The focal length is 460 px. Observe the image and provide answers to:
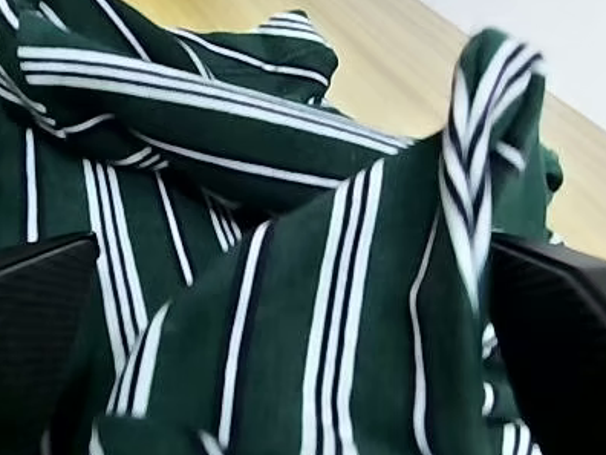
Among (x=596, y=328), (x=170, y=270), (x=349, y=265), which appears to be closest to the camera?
(x=596, y=328)

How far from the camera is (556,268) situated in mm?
74

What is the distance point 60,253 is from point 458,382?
3.07 inches

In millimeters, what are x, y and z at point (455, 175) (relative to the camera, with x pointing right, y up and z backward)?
(28, 10, -87)

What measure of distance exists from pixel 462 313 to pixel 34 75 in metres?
0.142

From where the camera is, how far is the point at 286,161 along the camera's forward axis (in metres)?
0.156

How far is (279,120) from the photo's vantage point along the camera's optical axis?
0.152 m

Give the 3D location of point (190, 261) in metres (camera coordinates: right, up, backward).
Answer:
(-0.035, -0.010, -0.146)

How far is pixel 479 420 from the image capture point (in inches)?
3.66

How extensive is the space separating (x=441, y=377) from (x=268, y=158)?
0.292 ft

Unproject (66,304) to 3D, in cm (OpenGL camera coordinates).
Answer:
(-4.3, -1.4, -8.4)

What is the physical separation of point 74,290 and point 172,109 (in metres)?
0.079

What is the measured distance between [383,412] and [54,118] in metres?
0.135

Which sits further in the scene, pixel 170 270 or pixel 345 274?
pixel 170 270

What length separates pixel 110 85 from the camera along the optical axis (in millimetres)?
144

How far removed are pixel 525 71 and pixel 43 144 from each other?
14.4 centimetres

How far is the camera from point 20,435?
7.2 cm

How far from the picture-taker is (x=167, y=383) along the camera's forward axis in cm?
9.6

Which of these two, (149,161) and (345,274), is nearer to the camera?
(345,274)

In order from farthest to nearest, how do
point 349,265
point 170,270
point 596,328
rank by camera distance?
point 170,270
point 349,265
point 596,328

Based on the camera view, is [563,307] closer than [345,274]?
Yes

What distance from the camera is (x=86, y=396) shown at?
0.104m

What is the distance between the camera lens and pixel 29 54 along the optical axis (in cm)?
14.1
